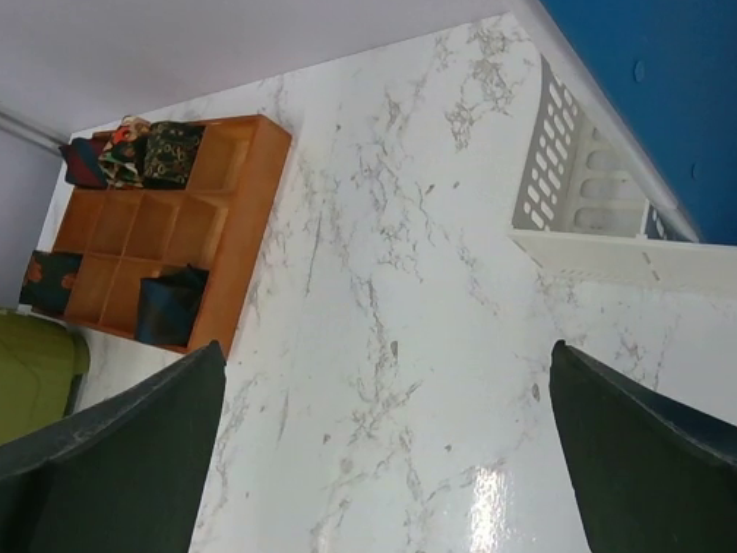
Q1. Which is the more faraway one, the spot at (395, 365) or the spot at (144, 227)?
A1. the spot at (144, 227)

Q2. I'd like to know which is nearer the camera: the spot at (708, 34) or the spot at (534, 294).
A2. the spot at (708, 34)

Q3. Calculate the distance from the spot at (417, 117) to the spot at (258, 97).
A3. 0.249m

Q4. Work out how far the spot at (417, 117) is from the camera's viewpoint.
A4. 0.548m

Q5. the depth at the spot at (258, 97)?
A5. 0.705m

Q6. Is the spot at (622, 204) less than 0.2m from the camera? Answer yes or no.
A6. no

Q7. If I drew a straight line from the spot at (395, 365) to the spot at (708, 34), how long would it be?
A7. 0.325m

